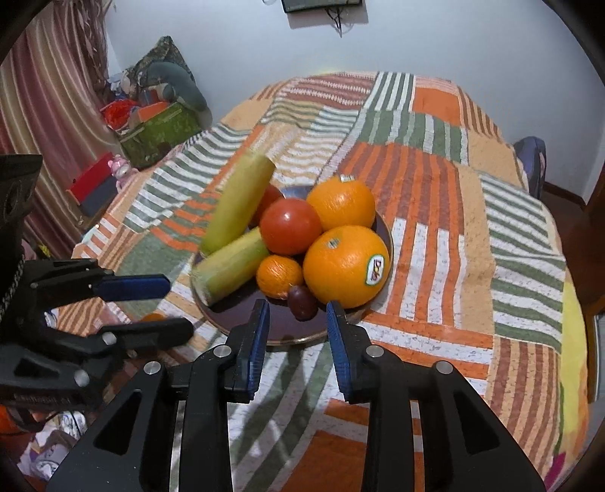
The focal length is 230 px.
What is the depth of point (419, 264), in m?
0.183
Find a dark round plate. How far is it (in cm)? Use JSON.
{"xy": [231, 311], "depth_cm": 18.7}
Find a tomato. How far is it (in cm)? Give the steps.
Location: (290, 224)
Endpoints: (268, 248), (309, 204)
Apparent size = sqrt((309 - 268)**2 + (248 - 204)**2) = 60 px
Real size ~ 4.6 cm
Distance = focal length * real size / apparent size = 230 * 4.6 / 60 = 17.6 cm
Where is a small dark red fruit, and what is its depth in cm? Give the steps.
Location: (301, 301)
Endpoints: (291, 287), (312, 318)
Apparent size = sqrt((312 - 291)**2 + (318 - 287)**2) = 37 px
Real size ~ 2.8 cm
Distance = focal length * real size / apparent size = 230 * 2.8 / 37 = 17.4 cm
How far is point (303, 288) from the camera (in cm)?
16.8
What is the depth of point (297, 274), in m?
0.175
